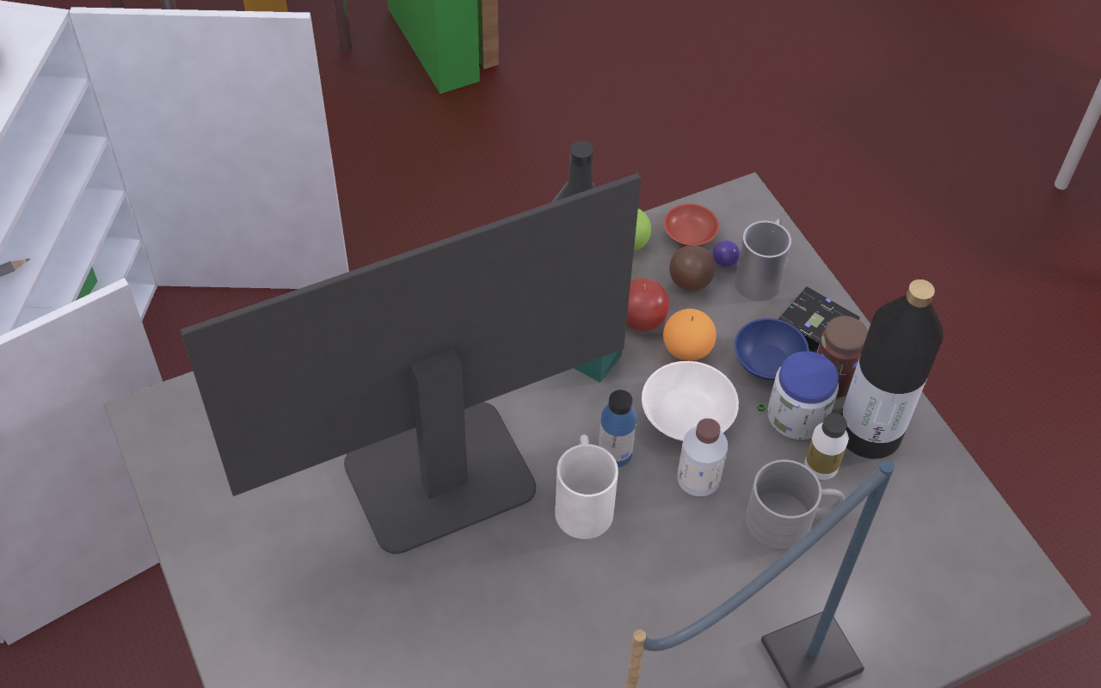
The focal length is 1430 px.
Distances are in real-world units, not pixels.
As the crow flies, the point at (x=243, y=310) to the point at (x=885, y=415) is 84 centimeters.
The point at (x=597, y=528) and the jar at (x=802, y=394) are 32 centimeters apart.
The depth of the bottle at (x=618, y=426) is 183 centimeters.
Between the jar at (x=802, y=394) and the point at (x=40, y=543), the one that comes first in depth is the jar at (x=802, y=394).
In camera coordinates, the point at (x=597, y=528) has a depth of 183 centimeters.
From where the picture was taken, the ball at (x=691, y=267) is about 203 centimeters away.
Of the point at (x=19, y=419) and the point at (x=243, y=310), the one nearer the lens is the point at (x=243, y=310).
Of the point at (x=788, y=497) and the point at (x=517, y=177), the shallower in depth is the point at (x=788, y=497).
